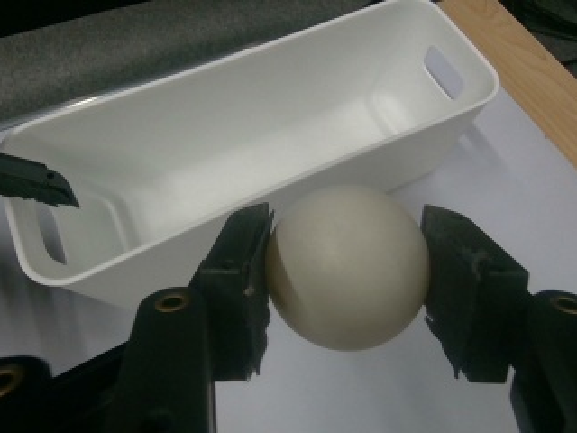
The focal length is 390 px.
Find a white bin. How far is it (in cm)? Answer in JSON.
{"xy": [341, 103], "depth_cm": 33.4}
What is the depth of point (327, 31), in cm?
25.4
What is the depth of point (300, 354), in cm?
25.7
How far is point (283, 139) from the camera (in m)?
0.32
